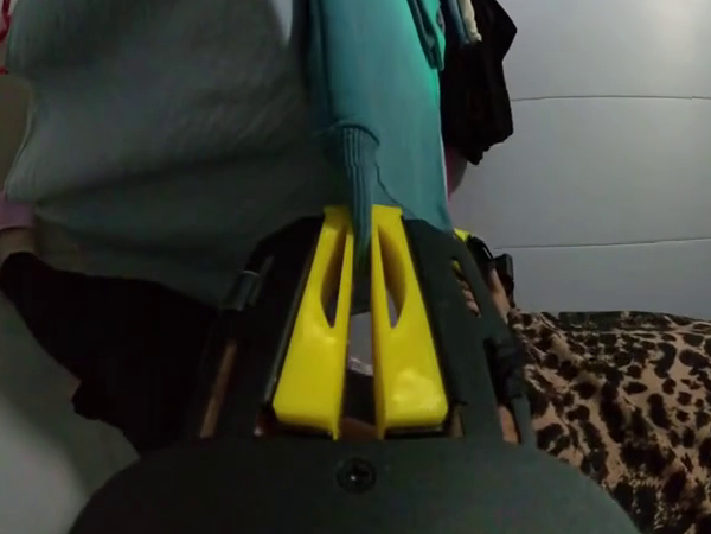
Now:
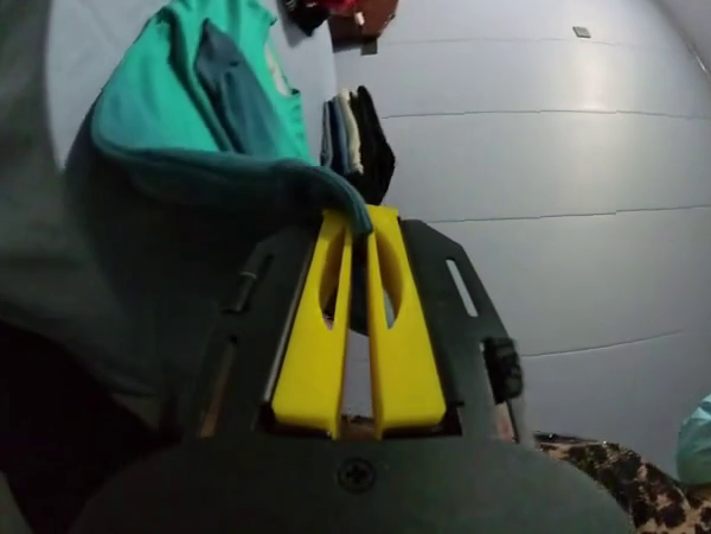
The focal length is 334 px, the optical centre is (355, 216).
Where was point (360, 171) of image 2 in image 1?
[479, 39]
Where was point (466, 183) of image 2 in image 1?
[572, 51]
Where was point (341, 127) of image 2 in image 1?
out of view
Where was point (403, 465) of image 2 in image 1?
on the gripper
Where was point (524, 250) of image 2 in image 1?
[635, 122]
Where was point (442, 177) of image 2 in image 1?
[547, 45]
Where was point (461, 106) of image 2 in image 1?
out of view
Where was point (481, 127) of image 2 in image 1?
out of view
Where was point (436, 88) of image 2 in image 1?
out of view
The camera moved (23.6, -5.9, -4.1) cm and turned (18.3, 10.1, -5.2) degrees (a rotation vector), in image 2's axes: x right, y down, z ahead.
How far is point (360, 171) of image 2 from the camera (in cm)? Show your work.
Match in image 1: (479, 39)
Lens distortion: too large to triangulate
Estimated depth ≈ 119.4 cm
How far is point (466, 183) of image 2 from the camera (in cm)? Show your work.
Match in image 1: (572, 51)
Lens distortion: too large to triangulate
Estimated depth ≈ 154.6 cm
